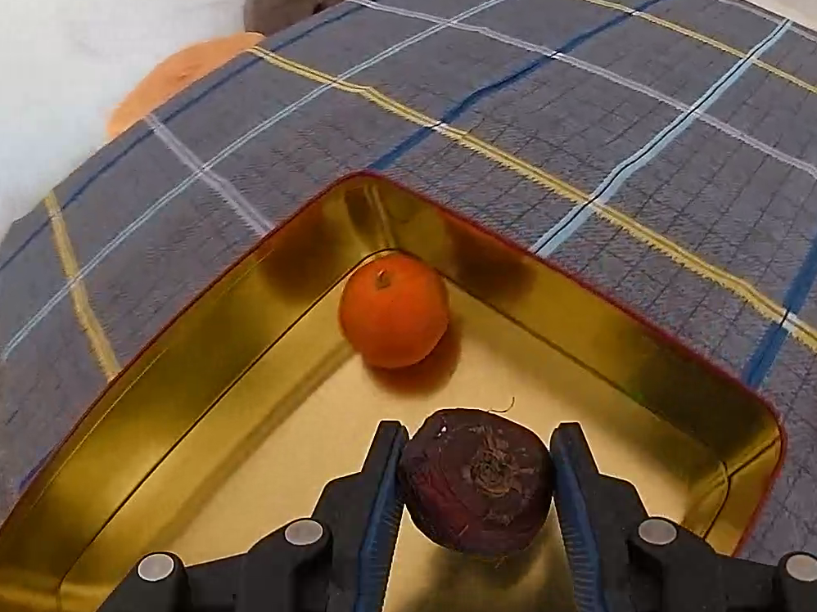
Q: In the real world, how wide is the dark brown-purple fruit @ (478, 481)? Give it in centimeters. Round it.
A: ~3cm
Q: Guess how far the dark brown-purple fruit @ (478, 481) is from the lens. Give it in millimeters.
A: ~100mm
